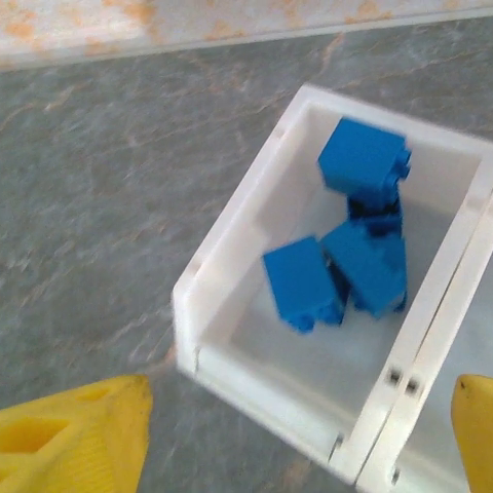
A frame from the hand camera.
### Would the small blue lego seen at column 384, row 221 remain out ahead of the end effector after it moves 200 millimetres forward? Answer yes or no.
no

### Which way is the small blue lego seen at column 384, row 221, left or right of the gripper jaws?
right

